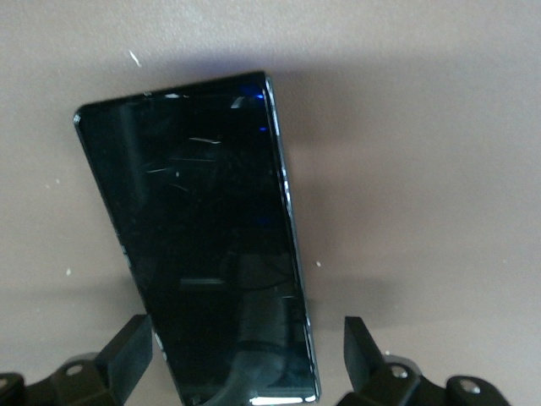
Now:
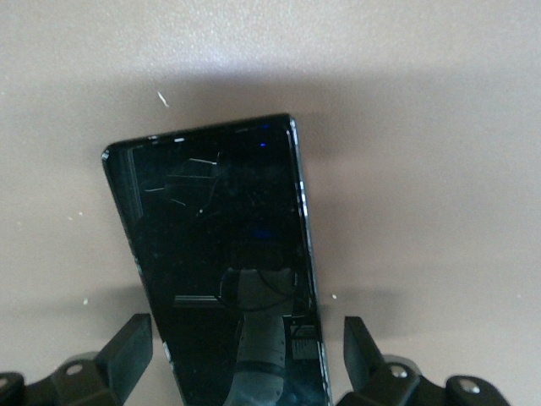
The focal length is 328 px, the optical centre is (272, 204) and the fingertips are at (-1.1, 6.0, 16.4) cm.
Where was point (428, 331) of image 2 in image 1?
[425, 321]
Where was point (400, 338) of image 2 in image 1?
[397, 329]
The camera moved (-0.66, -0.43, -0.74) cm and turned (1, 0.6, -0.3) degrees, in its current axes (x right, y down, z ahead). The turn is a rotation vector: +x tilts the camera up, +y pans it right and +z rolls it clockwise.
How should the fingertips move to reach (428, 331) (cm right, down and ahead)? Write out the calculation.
Same point in image 1: (425, 321)
Lens distortion: small
With the camera's turn undone = (425, 321) rotated by (-1, -0.6, 0.3) degrees = (421, 328)
Disparity in x = 421 - 428 = -7 px, too small to triangulate
Estimated depth ~ 16.2 cm
Right of the camera ~ 7.8 cm
Down from the camera ~ 6.4 cm
From the fingertips = (right, down, depth) - fingertips = (7.8, 6.4, 16.2) - (-1.1, 6.0, 16.4) = (8.9, 0.4, -0.2) cm
Between the fingers? no
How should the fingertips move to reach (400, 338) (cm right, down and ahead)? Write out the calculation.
Same point in image 1: (397, 329)
Lens distortion: small
With the camera's turn undone = (397, 329) rotated by (-1, -0.6, 0.3) degrees = (393, 336)
Disparity in x = 393 - 400 = -7 px, too small to triangulate
Estimated depth ~ 16.3 cm
Right of the camera = (x - centre x) * depth / focal length = (400 - 272) * 16.3 / 328 = 6.4 cm
Down from the camera = (y - centre y) * depth / focal length = (338 - 204) * 16.3 / 328 = 6.7 cm
From the fingertips = (right, down, depth) - fingertips = (6.4, 6.7, 16.3) - (-1.1, 6.0, 16.4) = (7.5, 0.7, -0.1) cm
Between the fingers? no
